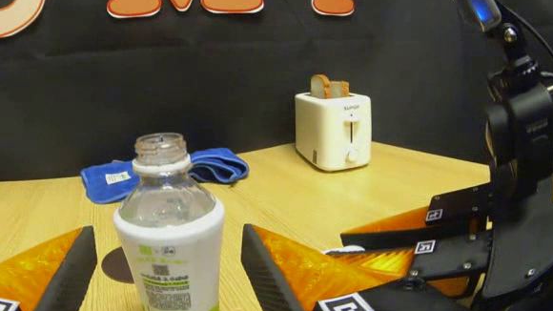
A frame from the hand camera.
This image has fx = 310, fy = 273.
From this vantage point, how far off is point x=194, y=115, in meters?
The camera is 0.671 meters from point x=194, y=115.

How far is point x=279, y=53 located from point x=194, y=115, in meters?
It comes to 0.272 meters.

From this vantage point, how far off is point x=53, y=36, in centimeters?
Somewhere near 45.0 centimeters.

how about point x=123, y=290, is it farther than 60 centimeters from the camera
nope

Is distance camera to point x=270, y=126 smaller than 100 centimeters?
yep

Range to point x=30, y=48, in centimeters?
Around 43.4 centimeters.

